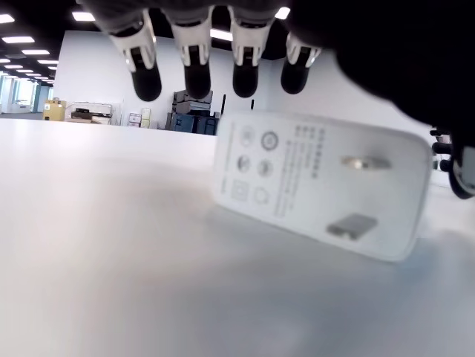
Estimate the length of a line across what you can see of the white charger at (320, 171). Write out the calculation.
Physical span ≈ 2.5 cm
Edge pixels: (307, 235), (331, 119)
Span in pixels = sqrt((331 - 307)^2 + (235 - 119)^2) = 118 px
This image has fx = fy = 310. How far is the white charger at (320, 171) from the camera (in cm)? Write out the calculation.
Depth = focal length * physical span / span in pixels = 310 * 2.5 / 118 = 6.6 cm
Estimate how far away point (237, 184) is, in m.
0.078
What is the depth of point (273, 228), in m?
0.072
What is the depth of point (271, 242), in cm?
6.3
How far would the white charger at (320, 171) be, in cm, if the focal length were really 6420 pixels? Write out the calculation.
Depth = focal length * physical span / span in pixels = 6420 * 2.5 / 118 = 136.0 cm
